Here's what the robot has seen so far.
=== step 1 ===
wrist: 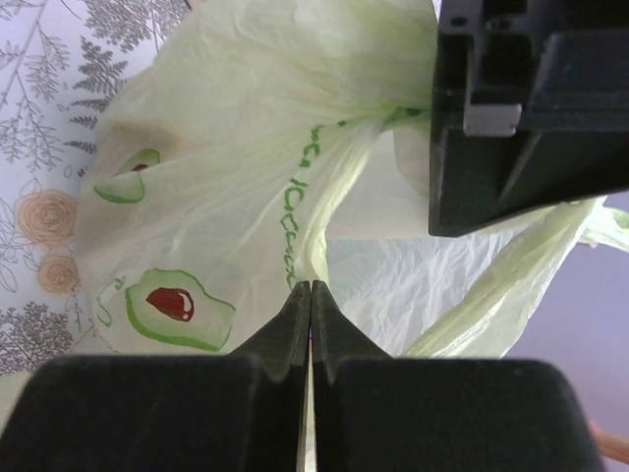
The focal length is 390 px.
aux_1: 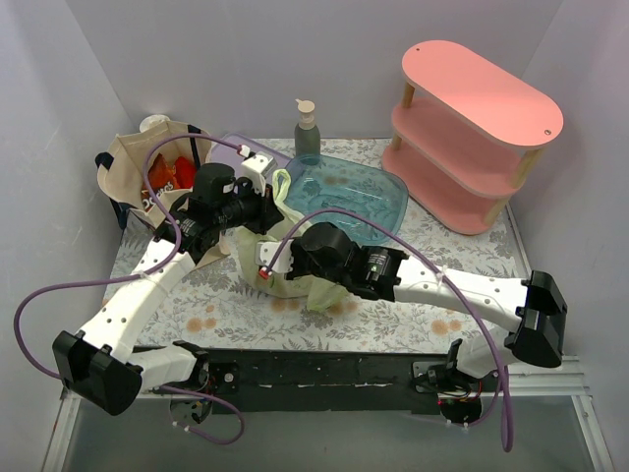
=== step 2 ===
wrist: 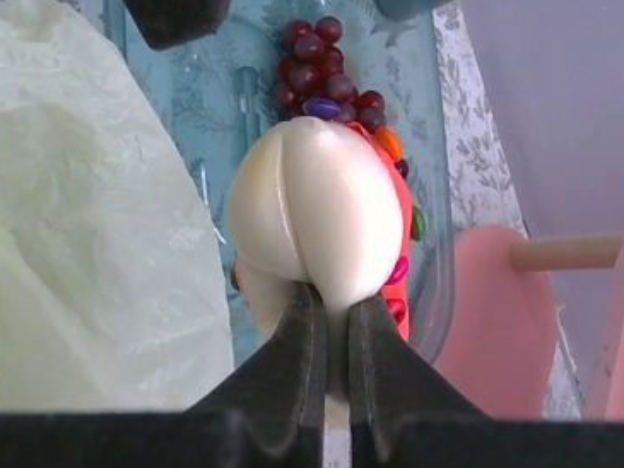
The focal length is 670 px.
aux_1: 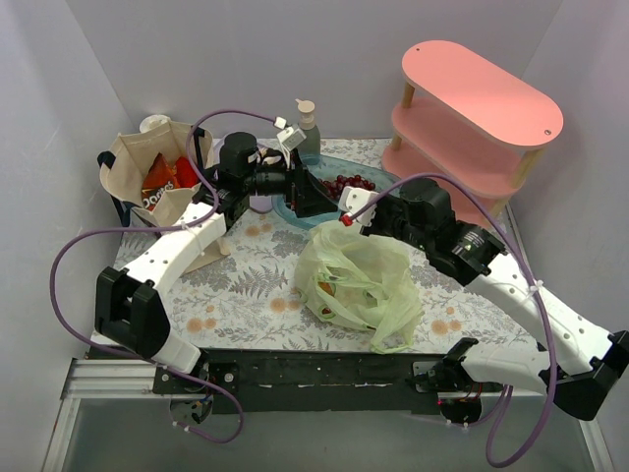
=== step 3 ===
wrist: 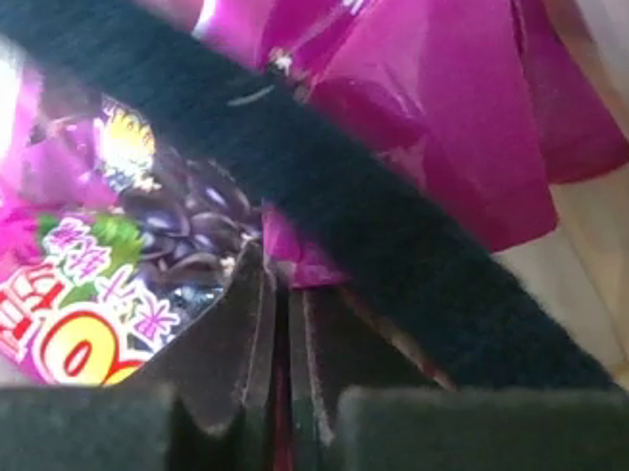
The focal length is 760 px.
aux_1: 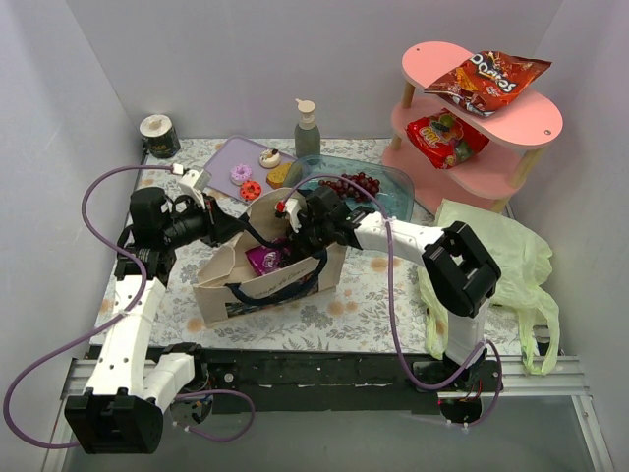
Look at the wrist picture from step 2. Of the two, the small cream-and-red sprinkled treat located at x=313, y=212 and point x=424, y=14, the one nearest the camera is the small cream-and-red sprinkled treat located at x=313, y=212.
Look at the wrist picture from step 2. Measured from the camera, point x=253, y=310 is 14.5 cm away.
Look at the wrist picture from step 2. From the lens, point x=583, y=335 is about 71.4 cm away.
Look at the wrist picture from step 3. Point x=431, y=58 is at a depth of 11.3 cm.
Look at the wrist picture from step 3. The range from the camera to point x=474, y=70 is 11.5 cm.
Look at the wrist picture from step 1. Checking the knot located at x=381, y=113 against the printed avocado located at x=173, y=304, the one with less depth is the knot.
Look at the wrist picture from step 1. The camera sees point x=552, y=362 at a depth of 60.0 cm.
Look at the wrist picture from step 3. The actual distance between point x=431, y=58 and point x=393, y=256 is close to 3.0 cm.
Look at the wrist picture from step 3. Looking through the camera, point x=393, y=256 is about 11.1 cm away.
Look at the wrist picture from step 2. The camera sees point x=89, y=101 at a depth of 21.9 cm.
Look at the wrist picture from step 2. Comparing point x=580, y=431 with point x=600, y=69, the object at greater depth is point x=600, y=69.
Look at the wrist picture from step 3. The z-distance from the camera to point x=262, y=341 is 9.5 cm.
